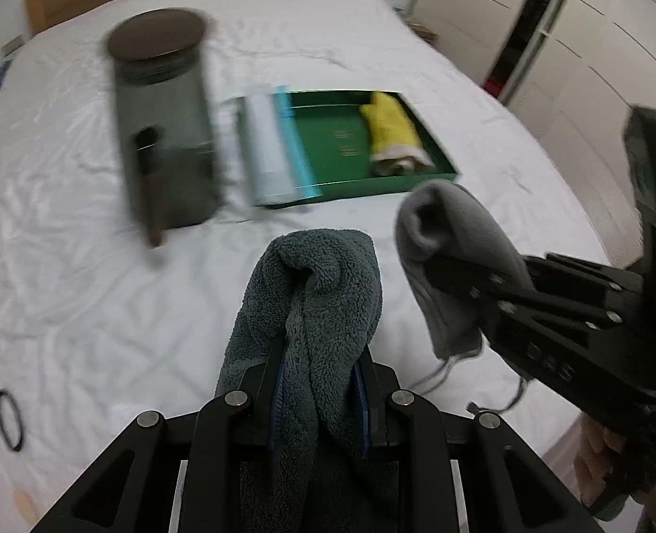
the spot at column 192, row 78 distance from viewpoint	165 millimeters
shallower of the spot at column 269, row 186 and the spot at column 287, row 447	the spot at column 287, row 447
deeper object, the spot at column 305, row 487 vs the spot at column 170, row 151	the spot at column 170, row 151
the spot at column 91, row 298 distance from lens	235 millimeters
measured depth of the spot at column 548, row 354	92 millimeters
